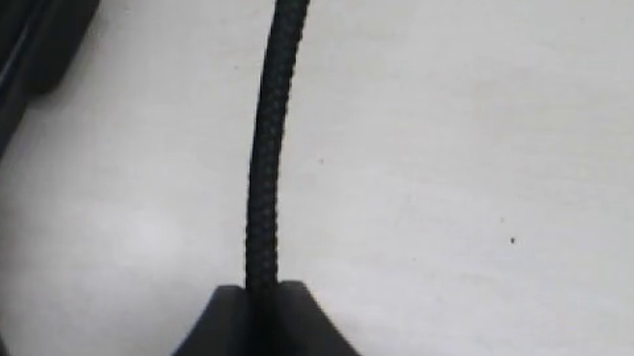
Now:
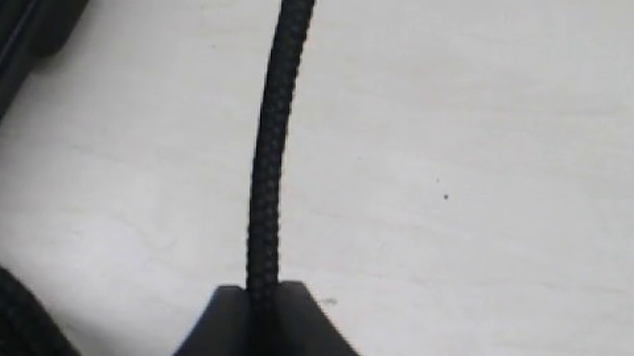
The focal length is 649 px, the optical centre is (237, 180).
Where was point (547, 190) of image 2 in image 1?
[632, 227]
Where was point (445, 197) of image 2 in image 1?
[512, 240]
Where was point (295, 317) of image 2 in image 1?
on the gripper
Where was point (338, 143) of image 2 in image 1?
[383, 178]
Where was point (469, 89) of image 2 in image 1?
[537, 107]
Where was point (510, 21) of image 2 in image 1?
[585, 22]
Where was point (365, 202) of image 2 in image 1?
[416, 248]
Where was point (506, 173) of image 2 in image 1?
[583, 208]
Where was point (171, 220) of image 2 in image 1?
[192, 277]
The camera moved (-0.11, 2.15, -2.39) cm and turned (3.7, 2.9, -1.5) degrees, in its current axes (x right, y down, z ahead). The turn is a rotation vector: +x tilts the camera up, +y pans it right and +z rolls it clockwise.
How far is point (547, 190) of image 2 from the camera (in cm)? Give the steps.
Same point in image 1: (632, 227)
Lens distortion: small
Without the rotation = (632, 227) rotated by (-3.7, -2.9, 1.5) degrees = (589, 277)
Parallax in y = 277 − 190 = 87 px
Pixels from centre = 277 − 180 = 97 px
Depth = (focal length × move down − pixels from centre × move ahead) ÷ parallax = (649 × 2.15 − 97 × (-2.39)) ÷ 87 = (1395.35 − (-231.83)) ÷ 87 = 1627.18 ÷ 87 = 18.7 cm
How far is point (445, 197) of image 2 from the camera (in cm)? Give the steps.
Same point in image 1: (512, 240)
Lens distortion: small
Without the rotation = (512, 240) rotated by (-3.7, -2.9, 1.5) degrees = (474, 288)
Parallax in y = 288 − 197 = 91 px
Pixels from centre = 288 − 180 = 108 px
Depth = (focal length × move down − pixels from centre × move ahead) ÷ parallax = (649 × 2.15 − 108 × (-2.39)) ÷ 91 = (1395.35 − (-258.12)) ÷ 91 = 1653.47 ÷ 91 = 18.2 cm
